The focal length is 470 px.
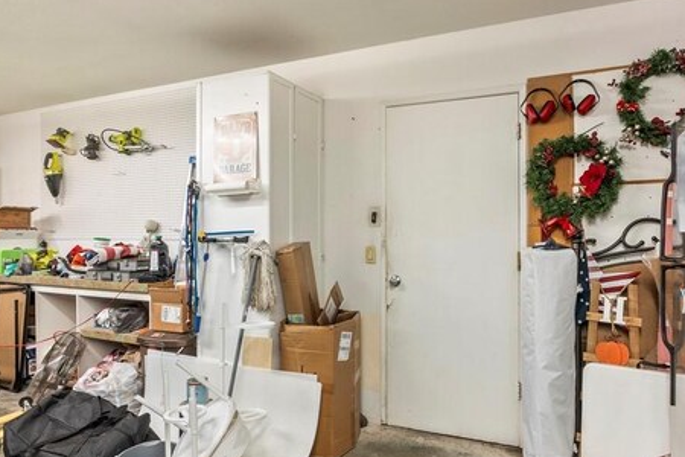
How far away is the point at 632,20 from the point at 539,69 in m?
0.55

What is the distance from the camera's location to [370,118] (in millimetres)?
3401

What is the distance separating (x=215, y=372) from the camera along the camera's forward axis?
2998mm

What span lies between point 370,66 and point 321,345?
6.50ft

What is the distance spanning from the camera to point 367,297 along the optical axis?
339cm

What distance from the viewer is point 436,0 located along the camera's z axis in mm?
2689

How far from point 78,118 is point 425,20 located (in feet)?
12.0

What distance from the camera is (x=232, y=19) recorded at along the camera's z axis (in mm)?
3015

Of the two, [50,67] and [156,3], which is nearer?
[156,3]

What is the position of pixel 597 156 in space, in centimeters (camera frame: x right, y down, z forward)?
(147, -42, 262)

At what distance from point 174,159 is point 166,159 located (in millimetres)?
89

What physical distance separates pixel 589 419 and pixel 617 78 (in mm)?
1905

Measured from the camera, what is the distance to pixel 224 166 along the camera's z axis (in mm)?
3108

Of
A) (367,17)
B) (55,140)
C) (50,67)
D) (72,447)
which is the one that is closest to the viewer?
(72,447)

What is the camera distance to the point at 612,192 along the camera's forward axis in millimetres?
2555

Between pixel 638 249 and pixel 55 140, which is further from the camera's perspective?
pixel 55 140

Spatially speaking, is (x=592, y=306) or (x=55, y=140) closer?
(x=592, y=306)

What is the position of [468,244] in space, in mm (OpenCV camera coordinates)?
(834, 107, 3047)

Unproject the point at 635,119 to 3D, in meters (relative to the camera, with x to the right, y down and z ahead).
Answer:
(1.63, -0.60, 2.51)

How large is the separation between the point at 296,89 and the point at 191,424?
220 cm

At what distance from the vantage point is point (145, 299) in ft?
12.1

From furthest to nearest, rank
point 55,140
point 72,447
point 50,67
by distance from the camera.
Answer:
point 55,140
point 50,67
point 72,447

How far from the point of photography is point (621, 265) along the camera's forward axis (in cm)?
254
